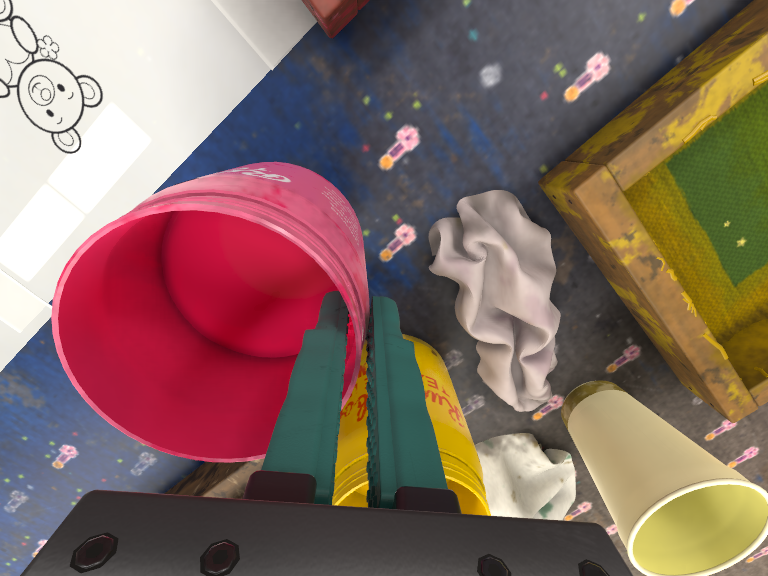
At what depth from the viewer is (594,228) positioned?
0.251 metres

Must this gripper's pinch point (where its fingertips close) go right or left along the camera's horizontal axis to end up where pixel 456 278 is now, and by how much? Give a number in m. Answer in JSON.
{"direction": "right", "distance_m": 0.066}

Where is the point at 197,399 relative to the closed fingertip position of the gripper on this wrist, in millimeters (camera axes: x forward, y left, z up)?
(-2, 72, -39)

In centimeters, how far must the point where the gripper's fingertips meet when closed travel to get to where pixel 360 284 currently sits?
2.7

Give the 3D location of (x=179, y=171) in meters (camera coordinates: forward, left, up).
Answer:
(0.270, 0.148, 0.085)

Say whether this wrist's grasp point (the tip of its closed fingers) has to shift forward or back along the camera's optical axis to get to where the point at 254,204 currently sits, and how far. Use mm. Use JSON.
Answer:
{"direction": "back", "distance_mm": 50}

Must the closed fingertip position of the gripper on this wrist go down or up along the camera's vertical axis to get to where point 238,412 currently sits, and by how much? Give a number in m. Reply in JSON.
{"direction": "down", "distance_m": 0.046}

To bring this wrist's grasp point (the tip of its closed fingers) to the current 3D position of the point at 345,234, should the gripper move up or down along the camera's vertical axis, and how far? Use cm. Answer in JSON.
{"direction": "up", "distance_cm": 3.1}

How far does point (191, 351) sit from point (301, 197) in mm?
104

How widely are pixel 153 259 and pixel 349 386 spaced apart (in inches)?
4.63

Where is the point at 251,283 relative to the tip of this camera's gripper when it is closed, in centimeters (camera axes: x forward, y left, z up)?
(2.5, 5.7, 1.3)

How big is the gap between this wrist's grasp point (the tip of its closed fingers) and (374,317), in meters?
0.024

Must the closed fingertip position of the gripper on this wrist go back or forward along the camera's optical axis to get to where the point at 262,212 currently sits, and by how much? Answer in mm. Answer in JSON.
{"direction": "back", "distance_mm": 56}

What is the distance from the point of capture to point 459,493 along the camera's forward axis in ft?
0.870

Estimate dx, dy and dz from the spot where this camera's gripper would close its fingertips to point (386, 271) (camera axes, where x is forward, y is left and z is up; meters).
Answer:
(0.139, -0.013, 0.024)

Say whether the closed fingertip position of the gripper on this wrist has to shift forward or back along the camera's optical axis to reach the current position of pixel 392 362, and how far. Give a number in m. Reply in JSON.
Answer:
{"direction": "back", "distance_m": 0.053}

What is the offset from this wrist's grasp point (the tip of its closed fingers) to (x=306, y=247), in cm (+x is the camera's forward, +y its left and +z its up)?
(-5.7, 1.2, 2.2)

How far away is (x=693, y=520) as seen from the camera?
28.8 cm

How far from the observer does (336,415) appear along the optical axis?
0.091 metres

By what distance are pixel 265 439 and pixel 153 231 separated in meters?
0.104
